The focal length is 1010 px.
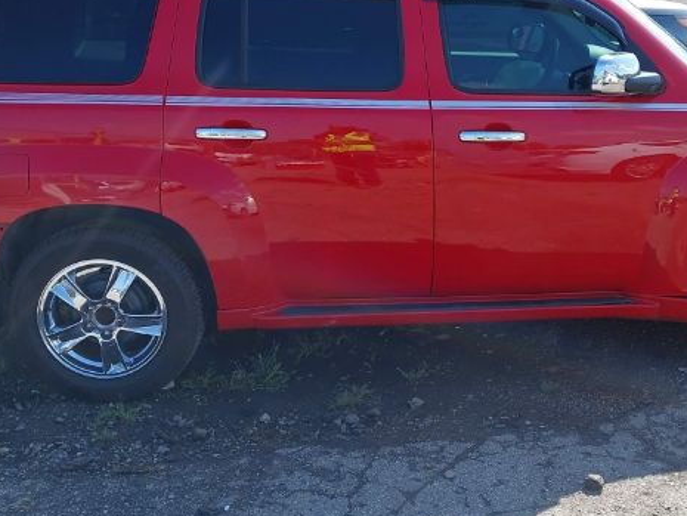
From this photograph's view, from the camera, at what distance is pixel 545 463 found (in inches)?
163

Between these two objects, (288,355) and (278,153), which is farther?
(288,355)

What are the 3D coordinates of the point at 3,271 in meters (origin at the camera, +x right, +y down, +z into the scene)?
(-1.53, 0.05, 4.73)

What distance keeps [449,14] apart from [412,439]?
193 cm

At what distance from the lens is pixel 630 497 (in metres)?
3.88

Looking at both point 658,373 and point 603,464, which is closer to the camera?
point 603,464

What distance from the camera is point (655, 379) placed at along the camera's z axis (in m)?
4.86

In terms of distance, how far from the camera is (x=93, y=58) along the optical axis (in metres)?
4.56

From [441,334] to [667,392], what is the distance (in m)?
1.29

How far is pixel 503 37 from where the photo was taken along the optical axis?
15.1 feet

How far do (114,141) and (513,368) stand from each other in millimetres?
2200

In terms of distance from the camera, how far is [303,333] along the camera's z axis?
5531 mm

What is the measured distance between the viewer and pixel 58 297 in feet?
15.5

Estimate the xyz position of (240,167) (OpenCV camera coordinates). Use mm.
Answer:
(-455, -400, 4511)

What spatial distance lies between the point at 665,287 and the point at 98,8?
115 inches

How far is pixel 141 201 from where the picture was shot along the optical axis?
4.52 m

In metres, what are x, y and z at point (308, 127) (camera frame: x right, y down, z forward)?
(-0.16, -0.57, 4.47)

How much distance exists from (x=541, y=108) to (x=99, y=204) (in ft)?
6.62

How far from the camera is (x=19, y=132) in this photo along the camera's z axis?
450 centimetres

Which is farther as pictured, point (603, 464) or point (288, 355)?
point (288, 355)

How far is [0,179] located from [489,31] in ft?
7.46
